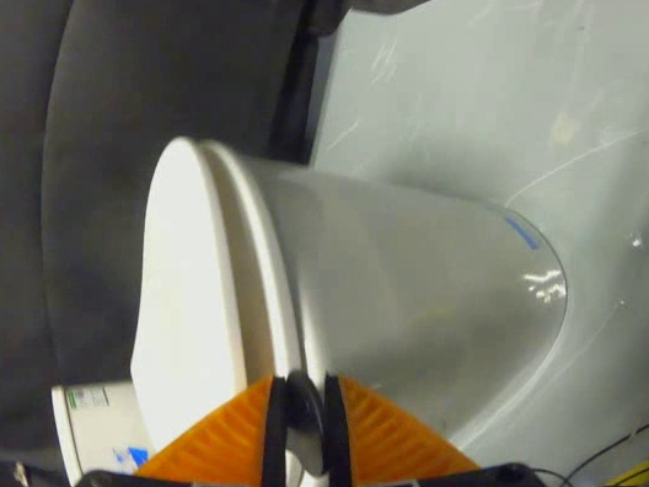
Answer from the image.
Input: I want to know how far pixel <91, 71> is from the camera.
1. 167.6 cm
2. 97.1 cm
3. 56.2 cm
Output: 3.
Input: The grey floor @ <594, 114> is how far from the camera?
1. 32.3 cm
2. 59.2 cm
Output: 1.
Input: How far does the grey floor @ <594, 114> sit from pixel <232, 85>?
1. 138.9 cm
2. 36.0 cm
3. 70.8 cm
4. 18.3 cm
Output: 3.
Input: How far away from the viewer does pixel <25, 12> sit?
1. 63.0 cm
2. 40.2 cm
3. 98.6 cm
Output: 2.
Input: I need the actual distance from pixel <118, 217> to pixel <25, 12>, not the on-screen one.
1. 204.6 cm
2. 130.3 cm
3. 52.9 cm
4. 83.0 cm
Output: 3.
Input: If I drew a straight line from pixel <113, 273> to pixel <25, 198>, how long would it be?
1. 30.0 cm
2. 14.9 cm
3. 7.4 cm
4. 60.6 cm
Output: 1.
Input: I'm wondering how far pixel <91, 71> is from pixel <73, 244>.
1. 41.1 cm
2. 22.7 cm
Output: 1.
Input: Determine the additional camera distance of pixel <118, 217> over pixel <25, 198>.
1. 9.3 cm
2. 16.5 cm
Output: 2.
